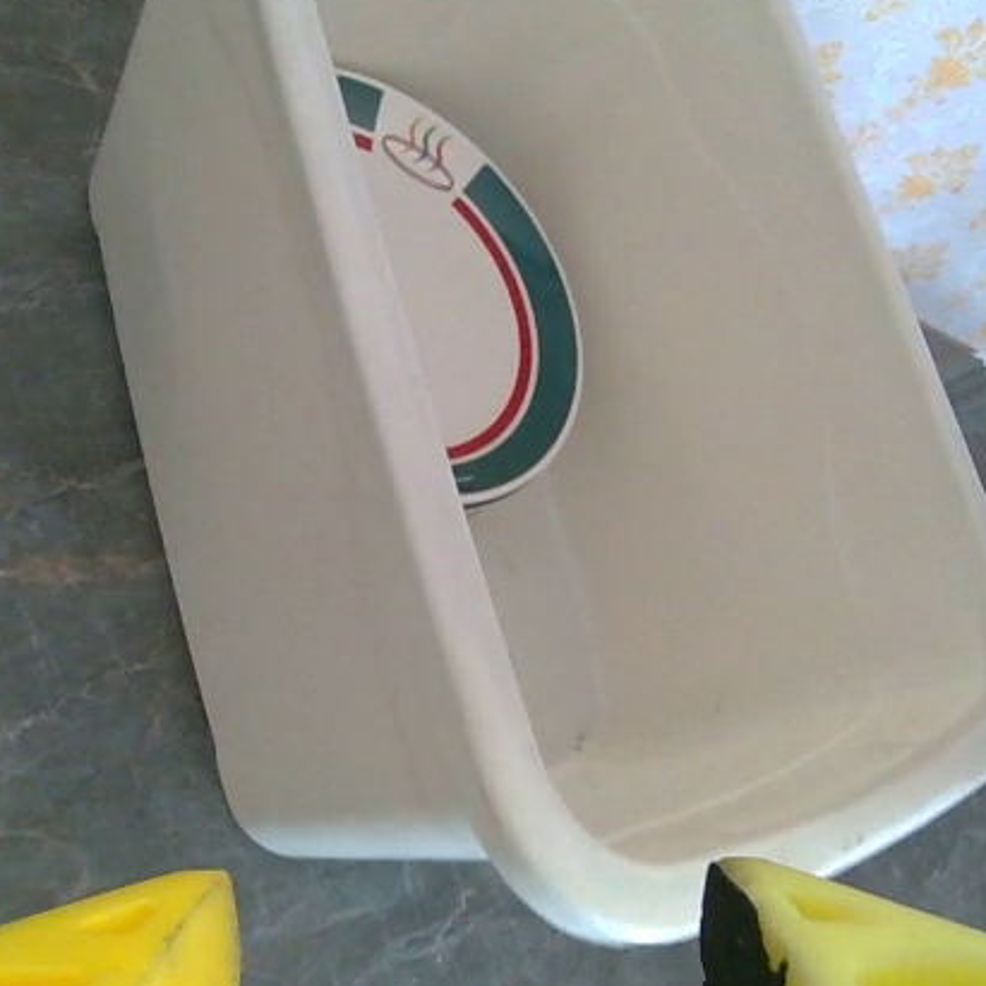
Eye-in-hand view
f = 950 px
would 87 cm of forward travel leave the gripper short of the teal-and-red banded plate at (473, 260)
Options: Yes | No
No
